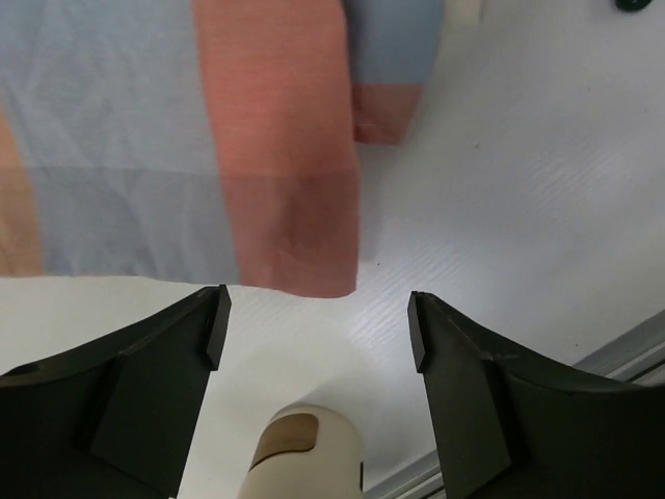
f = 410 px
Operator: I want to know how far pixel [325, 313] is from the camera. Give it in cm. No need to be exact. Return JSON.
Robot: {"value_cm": 23}
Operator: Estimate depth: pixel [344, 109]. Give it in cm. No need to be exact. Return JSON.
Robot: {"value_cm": 17}
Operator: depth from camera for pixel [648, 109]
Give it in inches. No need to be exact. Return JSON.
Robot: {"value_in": 7}
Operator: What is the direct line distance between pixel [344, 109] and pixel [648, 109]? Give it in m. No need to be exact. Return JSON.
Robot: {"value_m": 0.14}
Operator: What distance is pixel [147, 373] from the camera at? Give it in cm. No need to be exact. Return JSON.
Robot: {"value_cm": 9}
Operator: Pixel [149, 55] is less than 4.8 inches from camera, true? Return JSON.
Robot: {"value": false}
